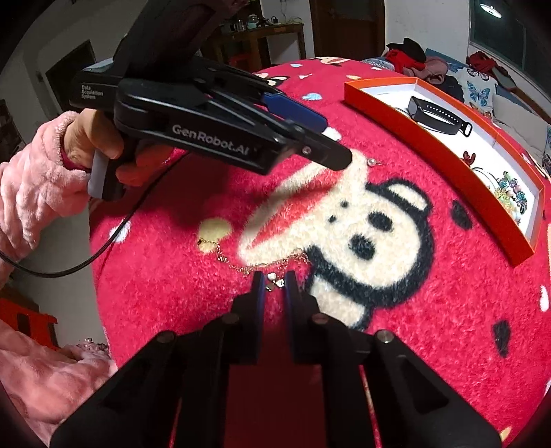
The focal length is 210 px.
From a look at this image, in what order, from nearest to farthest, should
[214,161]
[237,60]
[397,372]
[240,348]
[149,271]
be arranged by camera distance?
[397,372] → [240,348] → [149,271] → [214,161] → [237,60]

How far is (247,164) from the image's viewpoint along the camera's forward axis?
88 millimetres

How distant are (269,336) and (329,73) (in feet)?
1.554

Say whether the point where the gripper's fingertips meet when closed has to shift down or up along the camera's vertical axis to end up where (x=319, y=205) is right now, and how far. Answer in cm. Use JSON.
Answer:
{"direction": "up", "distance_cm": 5.1}

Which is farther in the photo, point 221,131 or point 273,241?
point 273,241

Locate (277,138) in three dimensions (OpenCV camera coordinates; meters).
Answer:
(0.000, -0.036, 0.084)

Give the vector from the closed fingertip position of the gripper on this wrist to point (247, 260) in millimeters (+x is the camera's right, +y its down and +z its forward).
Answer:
(-21, -13, 9)

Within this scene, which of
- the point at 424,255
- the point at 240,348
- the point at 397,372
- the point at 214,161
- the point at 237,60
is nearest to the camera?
the point at 397,372

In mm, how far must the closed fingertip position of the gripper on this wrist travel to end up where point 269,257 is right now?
18

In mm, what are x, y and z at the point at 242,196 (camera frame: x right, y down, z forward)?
(-28, -23, 171)

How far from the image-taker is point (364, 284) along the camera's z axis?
118 millimetres

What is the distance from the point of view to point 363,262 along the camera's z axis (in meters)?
0.126

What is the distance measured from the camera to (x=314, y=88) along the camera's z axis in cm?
30.1

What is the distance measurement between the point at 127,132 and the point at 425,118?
0.990 feet

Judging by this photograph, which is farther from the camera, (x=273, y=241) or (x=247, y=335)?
(x=273, y=241)

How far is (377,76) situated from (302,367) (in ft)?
1.705

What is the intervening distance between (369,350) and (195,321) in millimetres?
103

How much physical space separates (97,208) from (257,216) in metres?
0.221

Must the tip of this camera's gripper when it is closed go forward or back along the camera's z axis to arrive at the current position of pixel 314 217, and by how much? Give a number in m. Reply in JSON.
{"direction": "forward", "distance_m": 0.021}

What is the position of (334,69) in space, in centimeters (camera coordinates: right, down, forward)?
(13.4, -35.8, 37.7)

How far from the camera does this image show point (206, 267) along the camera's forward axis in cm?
13.8

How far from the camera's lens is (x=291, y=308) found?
0.301 feet

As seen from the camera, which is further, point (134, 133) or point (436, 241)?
point (436, 241)

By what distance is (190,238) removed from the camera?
0.154 meters

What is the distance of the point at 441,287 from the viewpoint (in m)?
0.105

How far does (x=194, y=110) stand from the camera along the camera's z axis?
0.227 ft

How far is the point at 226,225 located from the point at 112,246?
0.413 feet
